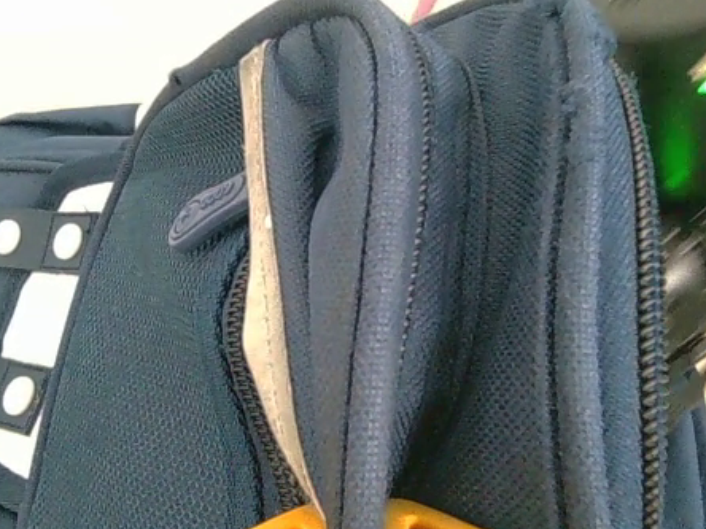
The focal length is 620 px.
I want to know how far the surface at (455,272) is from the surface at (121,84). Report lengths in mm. 399 millimetres.
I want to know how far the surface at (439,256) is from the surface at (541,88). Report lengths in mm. 27 millimetres.
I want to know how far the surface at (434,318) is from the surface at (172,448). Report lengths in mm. 64 millimetres.
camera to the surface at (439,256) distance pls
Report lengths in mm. 85 millimetres.
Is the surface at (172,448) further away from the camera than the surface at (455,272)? Yes.
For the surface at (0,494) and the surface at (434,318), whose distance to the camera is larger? The surface at (0,494).
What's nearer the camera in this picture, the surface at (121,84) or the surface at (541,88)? The surface at (541,88).
